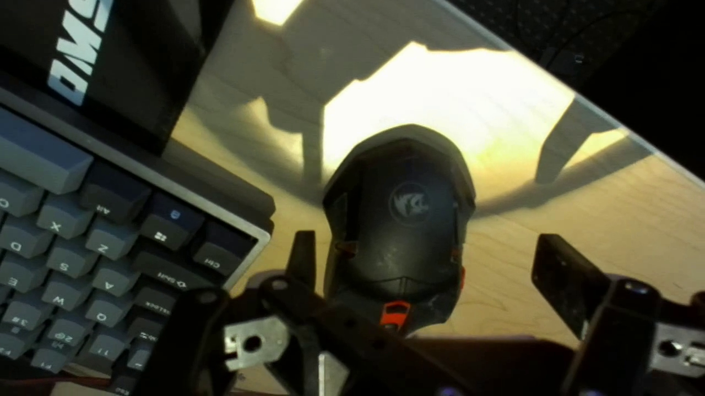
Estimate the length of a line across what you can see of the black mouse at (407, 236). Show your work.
Physical span ≈ 5.8 cm
Opposite edges: (330, 225), (463, 244)
Span in pixels = √((463 − 330)² + (244 − 225)²) = 134 px
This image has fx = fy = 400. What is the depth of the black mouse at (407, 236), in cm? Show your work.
Depth = focal length × physical span ÷ span in pixels = 400 × 5.8 ÷ 134 = 17.3 cm
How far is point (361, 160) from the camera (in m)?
0.171
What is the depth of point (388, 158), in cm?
16.5
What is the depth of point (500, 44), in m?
0.158
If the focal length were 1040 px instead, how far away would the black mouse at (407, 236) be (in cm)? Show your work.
Depth = focal length × physical span ÷ span in pixels = 1040 × 5.8 ÷ 134 = 45.0 cm
